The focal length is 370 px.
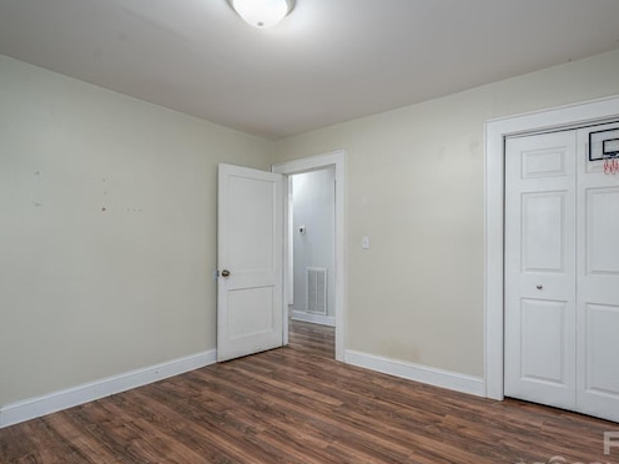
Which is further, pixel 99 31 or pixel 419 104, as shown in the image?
pixel 419 104

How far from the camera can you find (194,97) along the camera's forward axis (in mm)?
3311

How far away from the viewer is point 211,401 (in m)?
2.91

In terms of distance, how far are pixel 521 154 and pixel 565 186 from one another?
1.35 ft

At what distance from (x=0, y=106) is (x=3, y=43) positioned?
0.41 metres

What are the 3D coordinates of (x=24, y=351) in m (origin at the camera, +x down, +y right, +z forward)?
(0.84, -2.00, 2.70)

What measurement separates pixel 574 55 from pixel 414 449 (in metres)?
2.80

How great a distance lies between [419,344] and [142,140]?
10.1ft

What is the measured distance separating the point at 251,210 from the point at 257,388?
6.21 ft

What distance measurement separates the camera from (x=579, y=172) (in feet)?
8.22

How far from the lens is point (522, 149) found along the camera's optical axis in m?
2.76

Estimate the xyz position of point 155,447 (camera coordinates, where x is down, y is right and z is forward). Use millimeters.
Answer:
(1306, -926, 2255)

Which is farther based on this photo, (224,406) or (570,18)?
(224,406)

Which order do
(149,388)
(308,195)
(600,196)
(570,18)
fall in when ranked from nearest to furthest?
(570,18) < (600,196) < (149,388) < (308,195)

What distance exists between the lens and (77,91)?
119 inches

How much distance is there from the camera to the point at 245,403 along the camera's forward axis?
112 inches

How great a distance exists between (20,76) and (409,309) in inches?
138

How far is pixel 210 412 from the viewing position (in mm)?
2713

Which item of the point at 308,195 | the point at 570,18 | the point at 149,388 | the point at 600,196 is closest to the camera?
the point at 570,18

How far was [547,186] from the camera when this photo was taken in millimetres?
2636

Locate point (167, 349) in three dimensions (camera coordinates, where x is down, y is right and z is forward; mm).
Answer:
(1115, -1324, 3521)

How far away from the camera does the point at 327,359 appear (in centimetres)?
387
